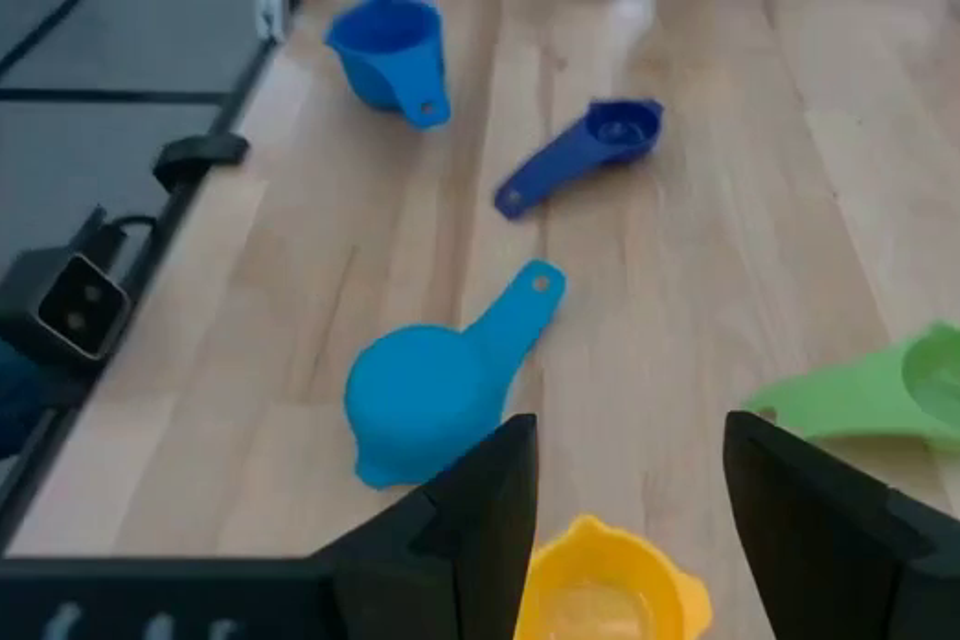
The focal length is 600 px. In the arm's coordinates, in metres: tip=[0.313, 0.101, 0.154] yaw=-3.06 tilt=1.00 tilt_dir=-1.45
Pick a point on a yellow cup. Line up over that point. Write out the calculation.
Yellow cup: pixel (615, 607)
Going straight down, the gripper lands at: (617, 616)
Error right in the image ≈ -0.001 m
Error up in the image ≈ 0.003 m
Image right, in the arm's axes = (cos(yaw), sin(yaw)) = (cos(-3.06), sin(-3.06)) = (-0.997, -0.082)
Image up, in the arm's axes = (-sin(yaw), cos(yaw)) = (0.082, -0.997)
Move = error right × image right + error up × image up = -0.001 × (-0.997, -0.082) + 0.003 × (0.082, -0.997) = (0.001, -0.003) m
New position = tip + move = (0.313, 0.101) + (0.001, -0.003) = (0.314, 0.098) m
Length of the move = √(0.001² + (-0.003)²) = 0.003 m
Lined up before moving (within 0.02 m)? 0.003 < 0.02, so yes
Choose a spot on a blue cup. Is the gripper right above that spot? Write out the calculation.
Blue cup: pixel (387, 35)
Going straight down, the gripper lands at: (617, 616)
Error right in the image ≈ -0.152 m
Error up in the image ≈ 0.384 m
Image right, in the arm's axes = (cos(yaw), sin(yaw)) = (cos(-3.06), sin(-3.06)) = (-0.997, -0.082)
Image up, in the arm's axes = (-sin(yaw), cos(yaw)) = (0.082, -0.997)
Move = error right × image right + error up × image up = -0.152 × (-0.997, -0.082) + 0.384 × (0.082, -0.997) = (0.183, -0.370) m
New position = tip + move = (0.313, 0.101) + (0.183, -0.370) = (0.496, -0.269) m
Length of the move = √(0.183² + (-0.370)²) = 0.413 m
Lined up (within 0.02 m)? 0.413 ≥ 0.02, so no
